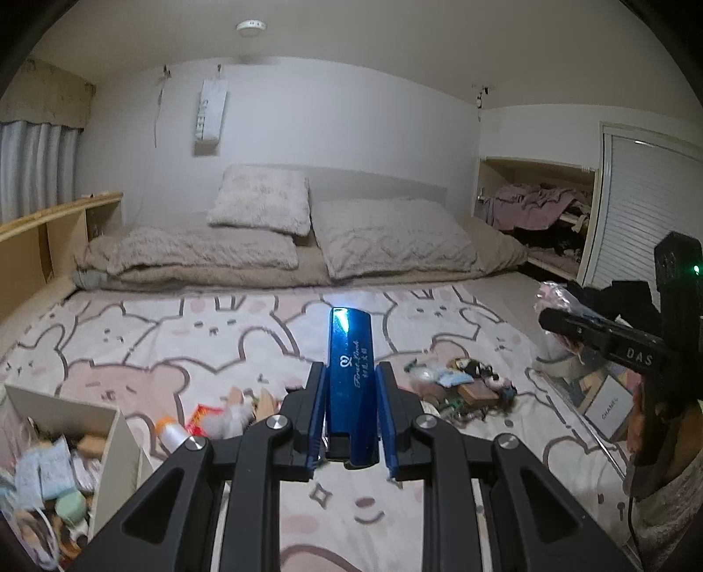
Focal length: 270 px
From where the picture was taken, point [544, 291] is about 177 mm away.
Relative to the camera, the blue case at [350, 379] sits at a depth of 113 mm.
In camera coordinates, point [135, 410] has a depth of 318 mm.
